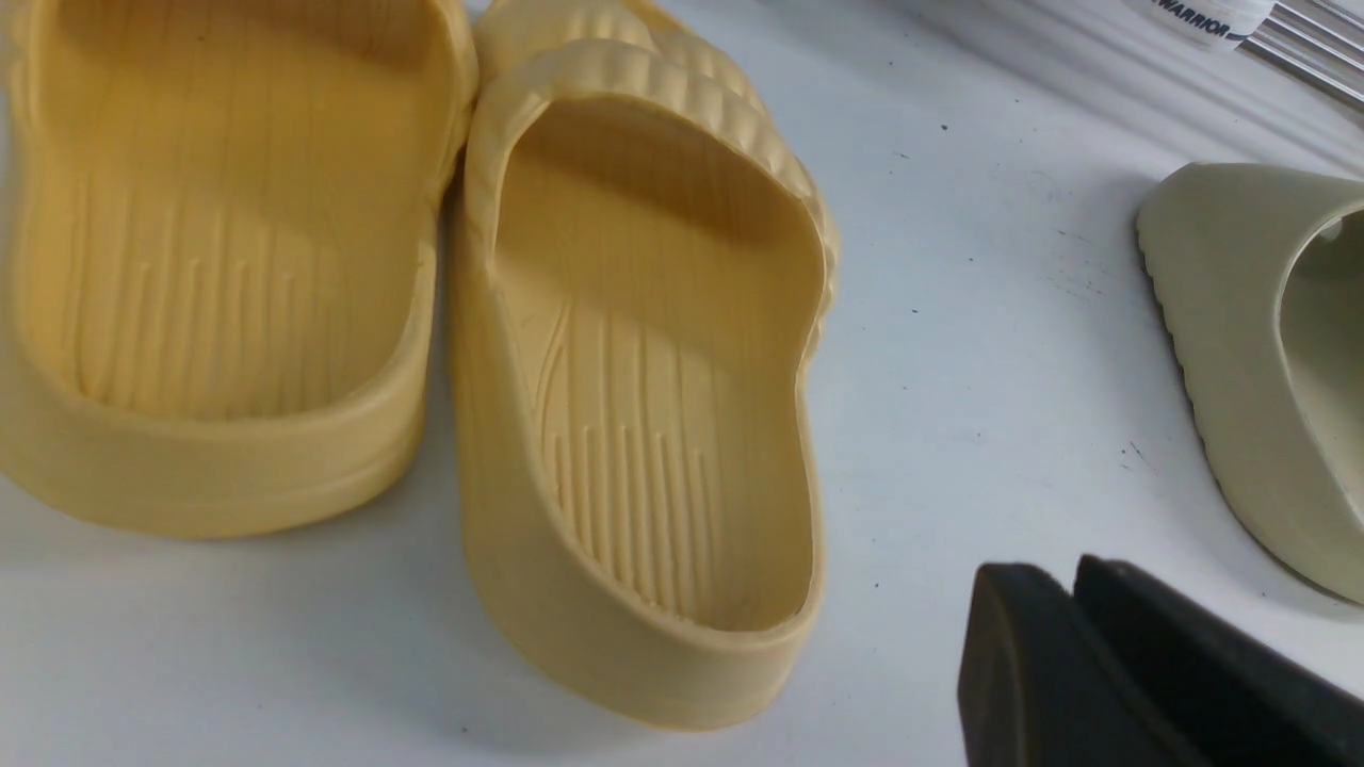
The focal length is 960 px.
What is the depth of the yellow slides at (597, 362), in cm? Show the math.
Actual size: about 8.9 cm
Endpoints: (452, 356), (806, 371)
Size in the image = sqrt((806 - 452)^2 + (371 - 356)^2) = 354 px
Distance from the camera = focal length * actual size / size in the image = 960 * 8.9 / 354 = 24.1 cm
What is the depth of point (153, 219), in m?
0.205
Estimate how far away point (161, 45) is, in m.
0.239
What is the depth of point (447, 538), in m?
0.206
